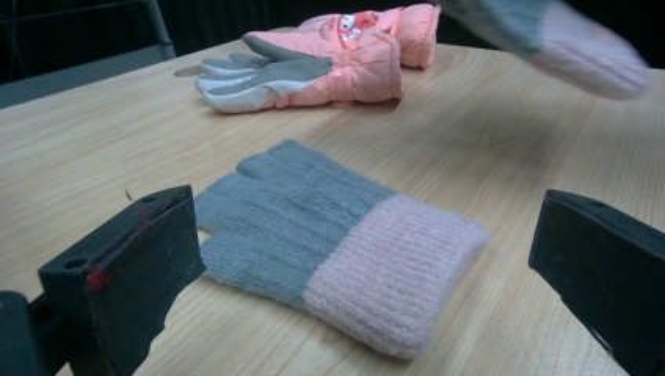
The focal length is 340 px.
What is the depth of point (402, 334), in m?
0.122
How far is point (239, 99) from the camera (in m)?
0.309
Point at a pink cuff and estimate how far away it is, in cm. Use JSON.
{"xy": [399, 271], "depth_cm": 13.9}
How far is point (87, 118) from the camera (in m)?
0.345
